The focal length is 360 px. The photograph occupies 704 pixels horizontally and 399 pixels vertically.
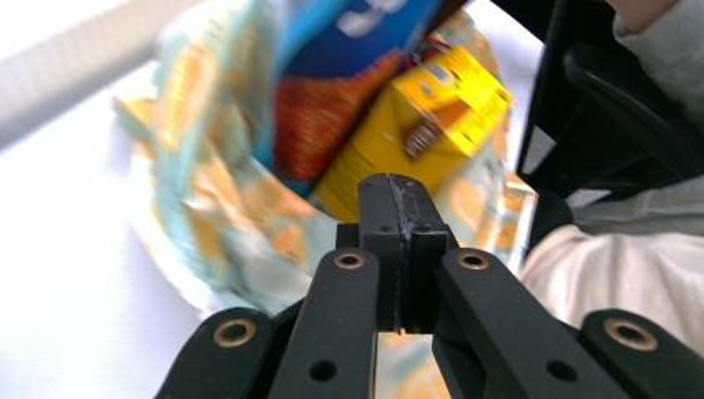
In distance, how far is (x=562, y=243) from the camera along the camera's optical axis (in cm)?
35.9

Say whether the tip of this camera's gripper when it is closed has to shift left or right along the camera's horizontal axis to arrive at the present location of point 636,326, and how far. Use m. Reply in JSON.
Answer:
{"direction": "right", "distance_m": 0.036}

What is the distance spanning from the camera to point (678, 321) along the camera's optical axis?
0.245 meters

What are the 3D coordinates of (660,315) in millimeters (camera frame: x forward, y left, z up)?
(251, -217, -81)

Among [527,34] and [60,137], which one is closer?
[60,137]

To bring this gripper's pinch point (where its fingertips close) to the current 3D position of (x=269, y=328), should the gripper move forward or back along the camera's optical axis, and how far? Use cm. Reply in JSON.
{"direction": "back", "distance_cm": 5.3}

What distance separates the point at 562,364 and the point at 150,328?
6.50 inches

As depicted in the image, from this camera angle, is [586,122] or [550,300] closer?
[550,300]

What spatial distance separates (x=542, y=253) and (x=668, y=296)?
0.101 metres

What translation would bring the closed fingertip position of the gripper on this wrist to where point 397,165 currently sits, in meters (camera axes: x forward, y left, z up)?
(0.043, -0.010, 0.016)

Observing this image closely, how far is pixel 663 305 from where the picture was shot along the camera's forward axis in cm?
25.5

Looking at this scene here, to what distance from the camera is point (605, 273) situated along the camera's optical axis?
0.294 meters

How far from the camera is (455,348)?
0.241 ft

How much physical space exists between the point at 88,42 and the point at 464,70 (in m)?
0.190

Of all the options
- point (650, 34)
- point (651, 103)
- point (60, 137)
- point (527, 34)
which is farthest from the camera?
point (527, 34)

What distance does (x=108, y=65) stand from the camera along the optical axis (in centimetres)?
20.7

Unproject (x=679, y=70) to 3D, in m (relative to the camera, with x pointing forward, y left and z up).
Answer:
(0.351, -0.321, 0.126)

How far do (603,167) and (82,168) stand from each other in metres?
0.541

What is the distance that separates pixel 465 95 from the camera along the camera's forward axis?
0.497 ft

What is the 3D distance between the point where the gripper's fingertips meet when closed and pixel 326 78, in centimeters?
5.5

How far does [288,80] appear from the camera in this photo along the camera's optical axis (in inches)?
5.29

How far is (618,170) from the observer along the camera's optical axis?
0.465 metres

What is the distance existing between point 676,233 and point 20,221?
0.462 metres

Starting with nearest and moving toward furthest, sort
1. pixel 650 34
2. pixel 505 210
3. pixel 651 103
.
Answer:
pixel 505 210 < pixel 650 34 < pixel 651 103

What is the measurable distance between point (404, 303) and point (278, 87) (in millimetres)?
96

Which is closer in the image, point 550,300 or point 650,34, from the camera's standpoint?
point 550,300

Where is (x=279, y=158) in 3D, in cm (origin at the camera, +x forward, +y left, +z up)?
(17.7, 3.5, 2.0)
